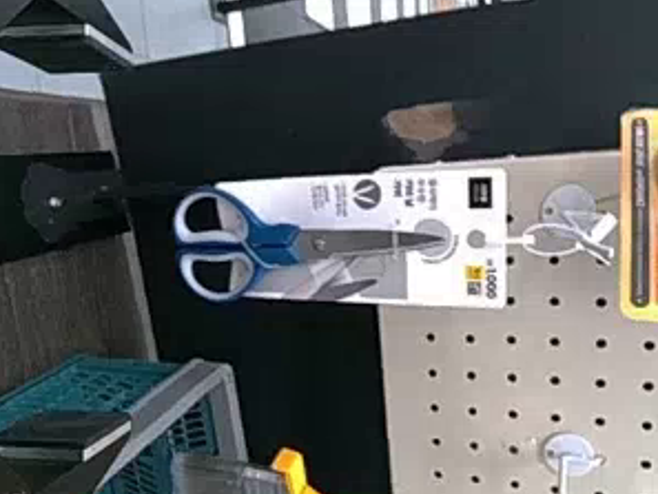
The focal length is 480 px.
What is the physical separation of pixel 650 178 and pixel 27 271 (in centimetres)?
44.0

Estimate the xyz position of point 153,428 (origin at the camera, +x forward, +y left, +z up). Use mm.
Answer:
(323, 114, -119)

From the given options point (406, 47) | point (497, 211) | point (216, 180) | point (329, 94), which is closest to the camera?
point (497, 211)

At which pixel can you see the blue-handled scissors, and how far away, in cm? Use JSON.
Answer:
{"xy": [273, 244], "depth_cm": 28.7}

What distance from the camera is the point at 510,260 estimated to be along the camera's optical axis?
326 mm

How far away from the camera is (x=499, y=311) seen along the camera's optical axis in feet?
1.09

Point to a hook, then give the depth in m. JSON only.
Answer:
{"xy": [590, 244], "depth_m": 0.220}

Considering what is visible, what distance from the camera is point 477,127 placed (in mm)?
342

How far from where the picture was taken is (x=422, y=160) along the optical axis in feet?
1.19

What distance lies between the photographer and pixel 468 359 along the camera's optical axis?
13.71 inches

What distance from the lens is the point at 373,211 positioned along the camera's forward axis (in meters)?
0.27

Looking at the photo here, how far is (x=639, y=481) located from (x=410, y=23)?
0.36 metres

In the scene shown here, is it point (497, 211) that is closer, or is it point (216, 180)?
point (497, 211)

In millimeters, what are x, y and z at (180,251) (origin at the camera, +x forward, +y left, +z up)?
(314, 94, -3)

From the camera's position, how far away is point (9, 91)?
0.39 m

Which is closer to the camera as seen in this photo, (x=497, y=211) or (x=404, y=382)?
(x=497, y=211)

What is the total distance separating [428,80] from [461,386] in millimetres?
230

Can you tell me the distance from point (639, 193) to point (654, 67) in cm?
12.0

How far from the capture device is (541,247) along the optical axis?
0.31 m
